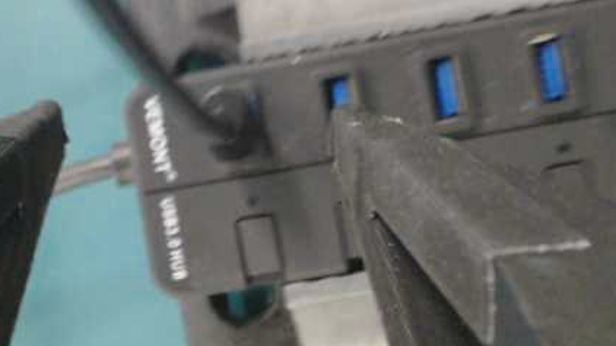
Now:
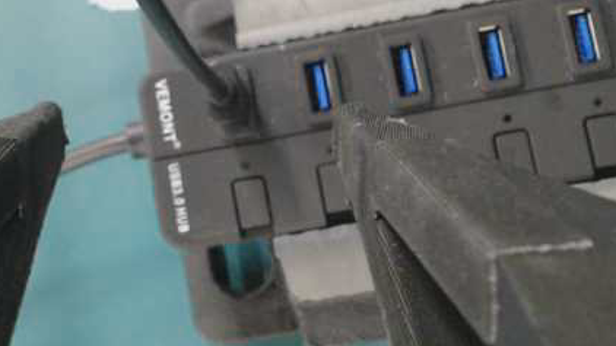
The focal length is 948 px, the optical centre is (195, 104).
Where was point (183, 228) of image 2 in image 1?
[179, 274]
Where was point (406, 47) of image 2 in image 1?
[444, 61]
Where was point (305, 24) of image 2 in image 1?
[324, 31]
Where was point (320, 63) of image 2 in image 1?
[341, 79]
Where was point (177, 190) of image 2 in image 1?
[171, 230]
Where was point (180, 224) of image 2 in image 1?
[175, 270]
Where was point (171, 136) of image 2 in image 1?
[164, 166]
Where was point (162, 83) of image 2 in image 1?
[153, 103]
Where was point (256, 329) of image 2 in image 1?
out of view
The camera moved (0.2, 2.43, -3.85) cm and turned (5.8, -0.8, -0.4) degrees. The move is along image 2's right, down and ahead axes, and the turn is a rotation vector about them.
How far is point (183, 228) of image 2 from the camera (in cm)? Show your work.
Same point in image 1: (179, 274)
Lens distortion: small
With the camera's turn undone = (179, 274) rotated by (-5.8, 0.8, 0.4) degrees = (190, 375)
Shift in y = 375 - 228 = 147 px
Pixels from centre = 375 - 104 = 271 px
Depth = (focal length * move down - pixels from centre * move ahead) / shift = (948 * 2.43 - 271 * (-3.85)) / 147 = (2303.64 - (-1043.35)) / 147 = 3346.99 / 147 = 22.8 cm
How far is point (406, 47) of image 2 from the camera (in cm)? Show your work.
Same point in image 1: (444, 61)
Lens distortion: small
With the camera's turn undone = (444, 61) rotated by (-5.8, 0.8, 0.4) degrees = (458, 159)
Shift in y = 159 - 47 = 112 px
Pixels from centre = 159 - 104 = 55 px
Depth = (focal length * move down - pixels from centre * move ahead) / shift = (948 * 2.43 - 55 * (-3.85)) / 112 = (2303.64 - (-211.75)) / 112 = 2515.39 / 112 = 22.5 cm
